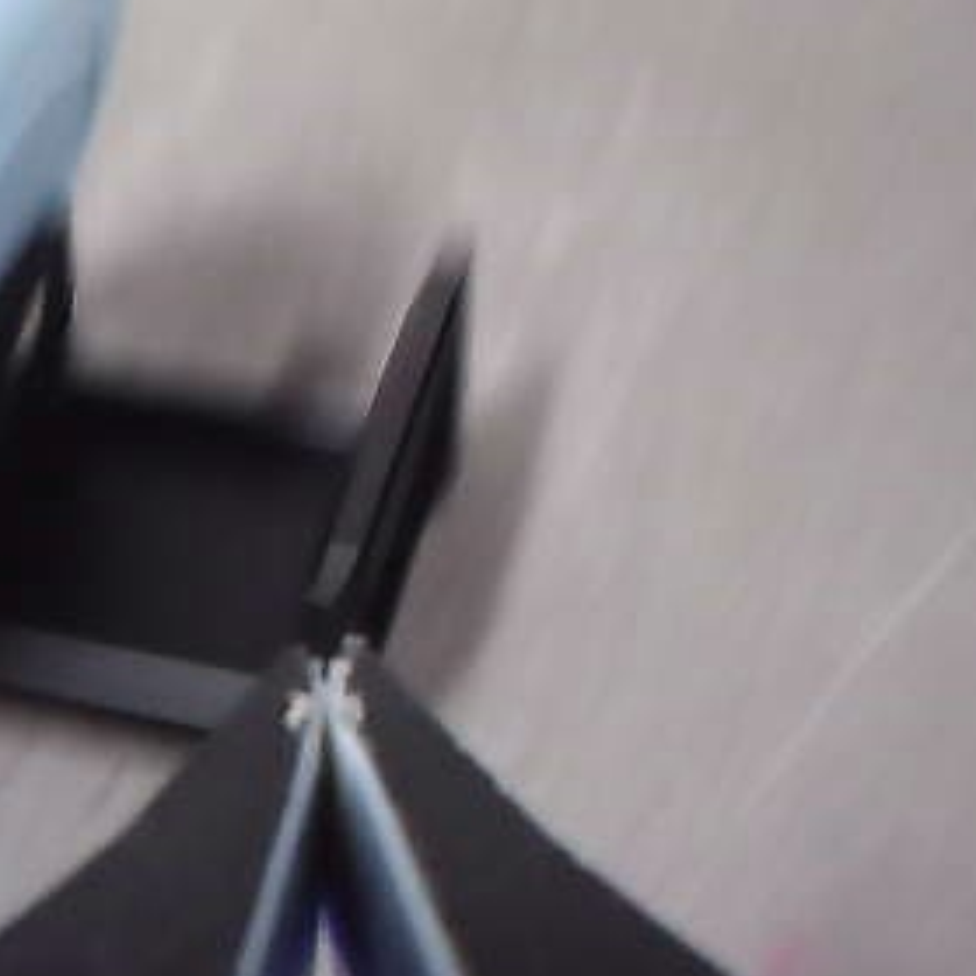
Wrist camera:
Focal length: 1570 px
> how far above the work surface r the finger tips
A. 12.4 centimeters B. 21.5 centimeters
B
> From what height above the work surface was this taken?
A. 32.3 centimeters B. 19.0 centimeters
A
